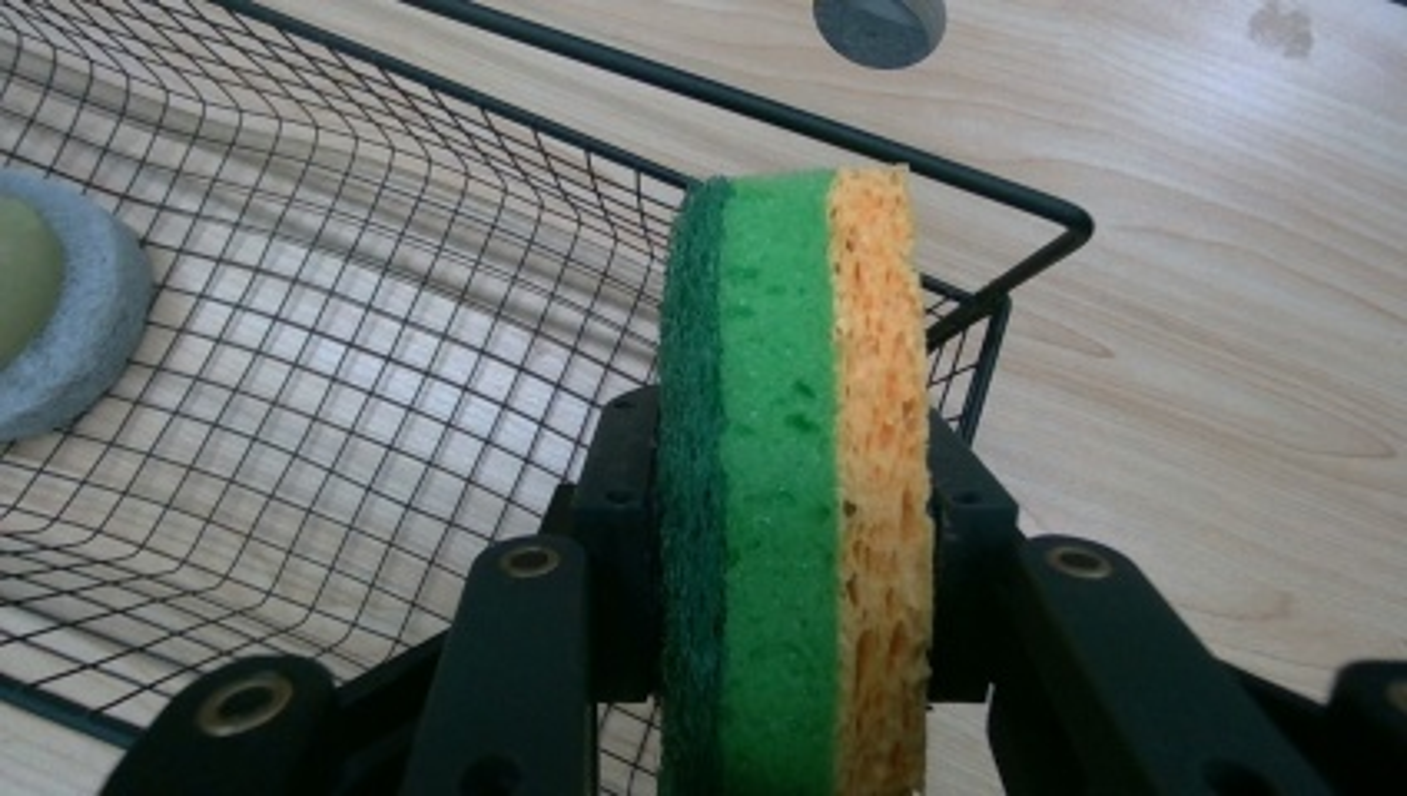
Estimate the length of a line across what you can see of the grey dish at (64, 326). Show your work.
Actual size ~ 6.6 cm
Edge pixels: (76, 194), (76, 416)
Size in pixels = 416 - 194 = 222 px
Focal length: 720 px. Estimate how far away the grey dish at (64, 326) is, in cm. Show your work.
Depth = focal length * actual size / size in pixels = 720 * 6.6 / 222 = 21.4 cm
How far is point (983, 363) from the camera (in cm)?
15.4
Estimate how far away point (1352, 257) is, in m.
0.250
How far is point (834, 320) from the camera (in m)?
0.069
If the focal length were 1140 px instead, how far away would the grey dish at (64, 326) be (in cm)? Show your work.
Depth = focal length * actual size / size in pixels = 1140 * 6.6 / 222 = 33.9 cm
